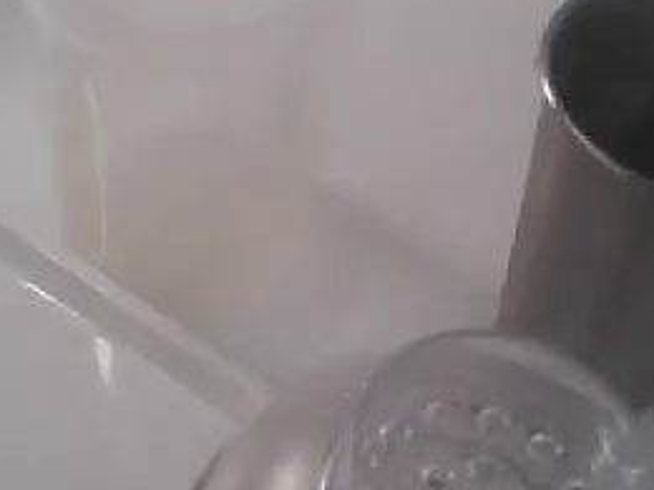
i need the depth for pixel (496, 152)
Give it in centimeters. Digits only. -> 48.8
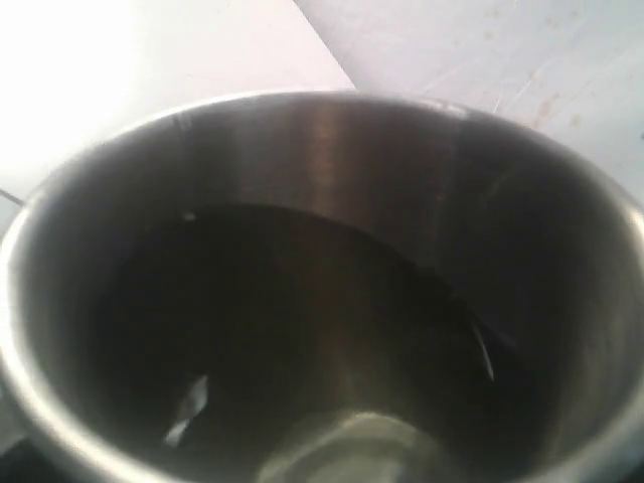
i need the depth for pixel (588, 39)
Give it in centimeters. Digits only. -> 56.4
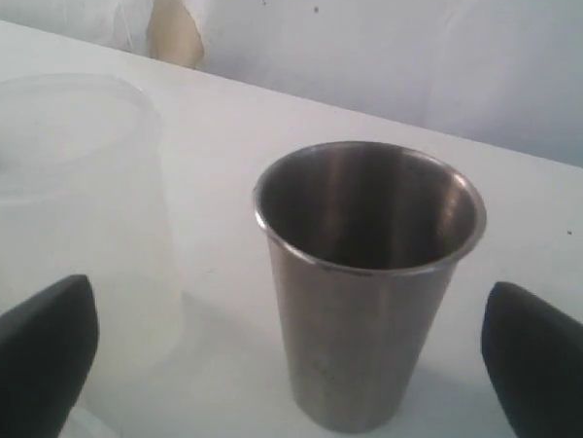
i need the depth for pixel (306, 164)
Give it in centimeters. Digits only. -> 22.3
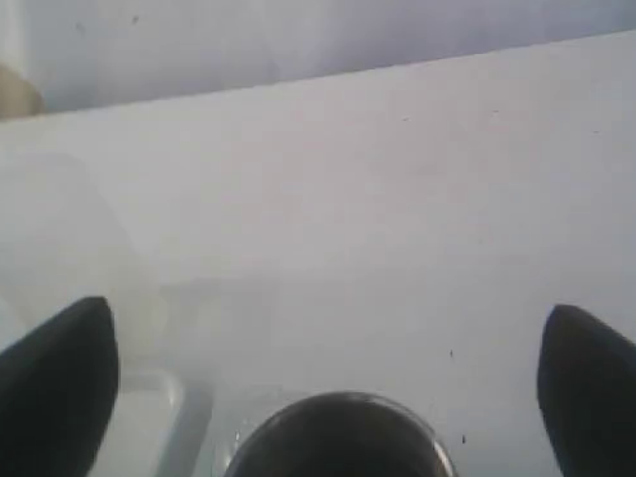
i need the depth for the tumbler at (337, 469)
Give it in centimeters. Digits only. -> 27.4
